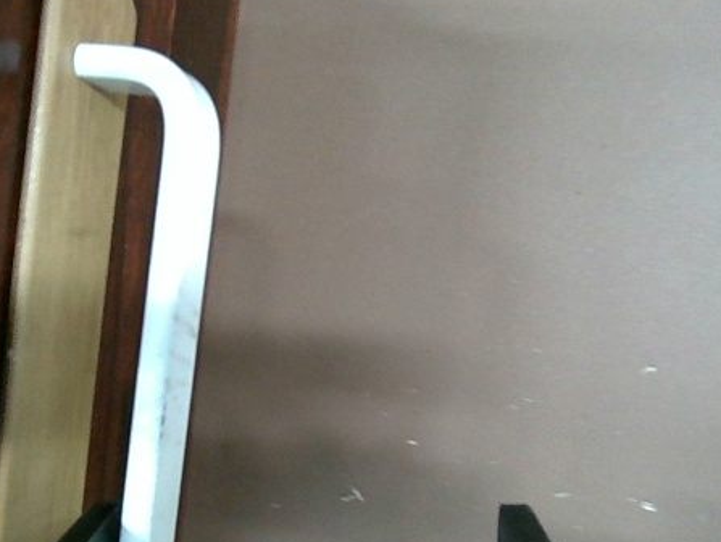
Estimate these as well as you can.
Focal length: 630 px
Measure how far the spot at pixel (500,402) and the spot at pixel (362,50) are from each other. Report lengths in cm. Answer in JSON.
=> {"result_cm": 16.5}
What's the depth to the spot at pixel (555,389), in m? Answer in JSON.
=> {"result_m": 0.254}
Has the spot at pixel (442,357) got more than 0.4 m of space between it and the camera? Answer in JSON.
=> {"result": false}
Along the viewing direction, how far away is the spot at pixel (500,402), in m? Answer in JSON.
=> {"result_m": 0.260}
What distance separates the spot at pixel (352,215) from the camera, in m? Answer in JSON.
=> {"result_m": 0.280}
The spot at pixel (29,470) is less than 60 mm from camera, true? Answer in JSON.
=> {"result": false}
